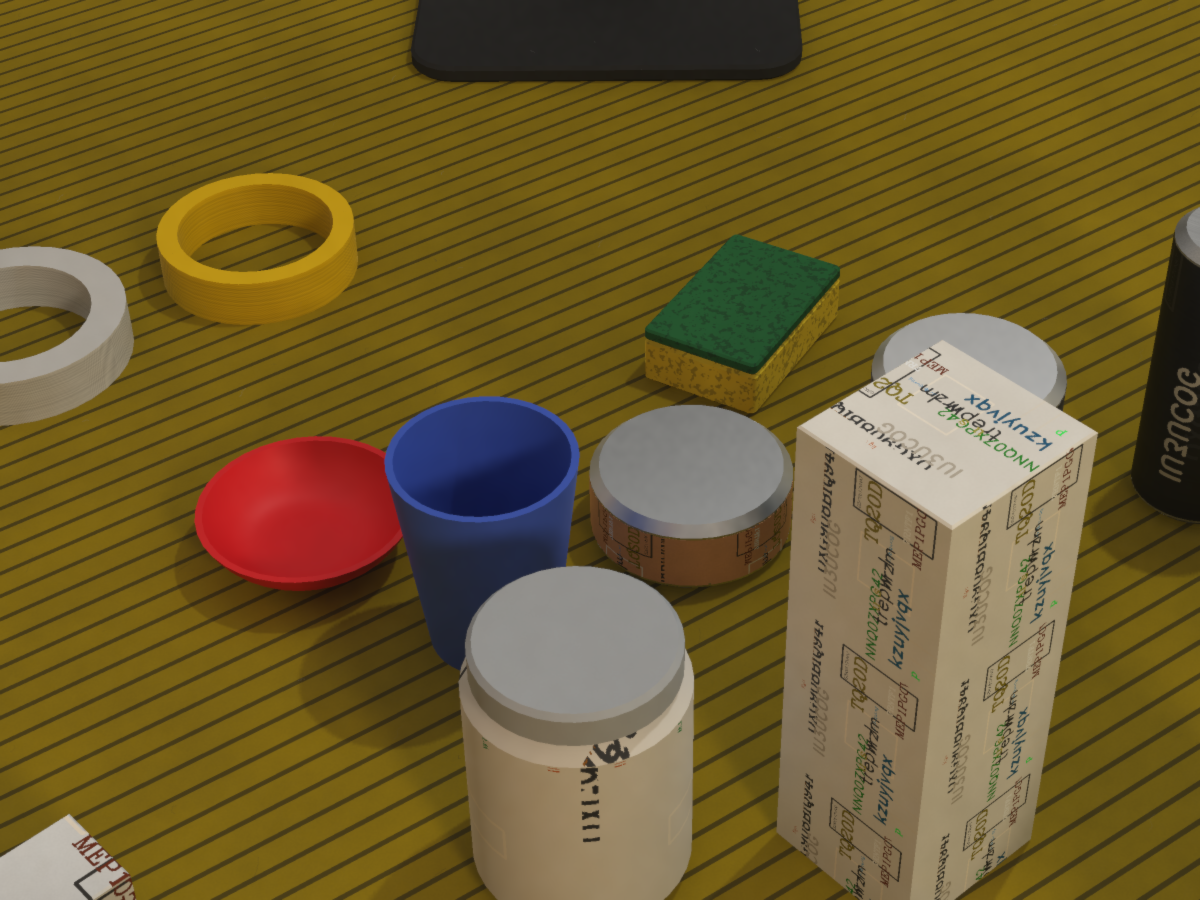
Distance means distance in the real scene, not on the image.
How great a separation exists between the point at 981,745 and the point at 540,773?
147 mm

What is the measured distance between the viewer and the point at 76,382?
99.6cm

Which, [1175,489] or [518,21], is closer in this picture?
[1175,489]

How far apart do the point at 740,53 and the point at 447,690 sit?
0.49 metres

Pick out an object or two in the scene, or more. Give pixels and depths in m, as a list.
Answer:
- sponge [742, 323]: 0.993 m
- bowl [300, 513]: 0.938 m

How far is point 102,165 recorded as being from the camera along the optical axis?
1.16 meters

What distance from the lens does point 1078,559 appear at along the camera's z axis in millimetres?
912

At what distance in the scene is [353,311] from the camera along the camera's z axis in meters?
1.06

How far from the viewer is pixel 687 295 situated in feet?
3.31

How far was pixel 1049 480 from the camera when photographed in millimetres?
668

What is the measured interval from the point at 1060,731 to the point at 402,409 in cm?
33.5

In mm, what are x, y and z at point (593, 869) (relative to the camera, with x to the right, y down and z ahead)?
(-2, 143, 744)

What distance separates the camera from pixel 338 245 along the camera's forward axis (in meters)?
1.06

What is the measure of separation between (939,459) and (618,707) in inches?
5.18

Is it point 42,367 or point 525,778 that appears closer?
point 525,778

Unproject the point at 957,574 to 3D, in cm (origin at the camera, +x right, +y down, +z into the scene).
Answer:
(10.7, 3.7, 65.7)

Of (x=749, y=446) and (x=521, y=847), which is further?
(x=749, y=446)

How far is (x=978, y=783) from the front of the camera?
742mm
